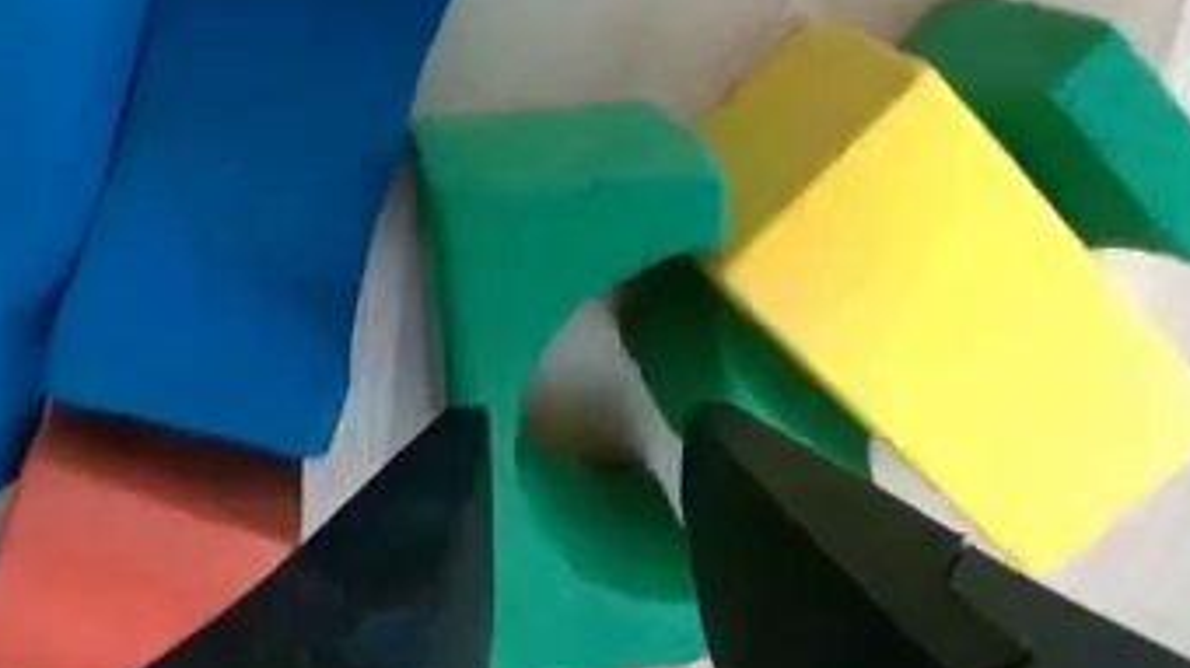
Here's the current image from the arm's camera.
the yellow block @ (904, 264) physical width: 2.9 centimetres
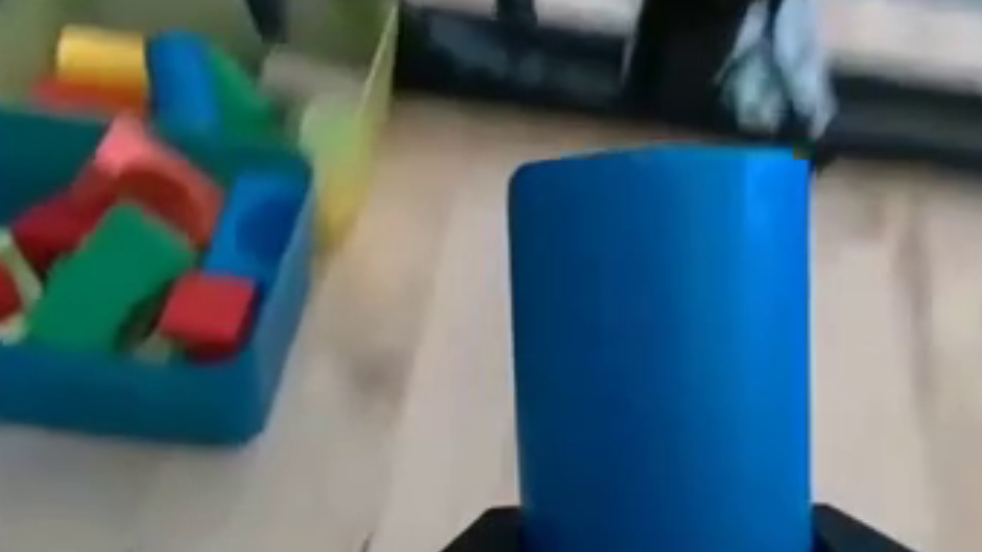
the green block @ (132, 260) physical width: 3.4 centimetres
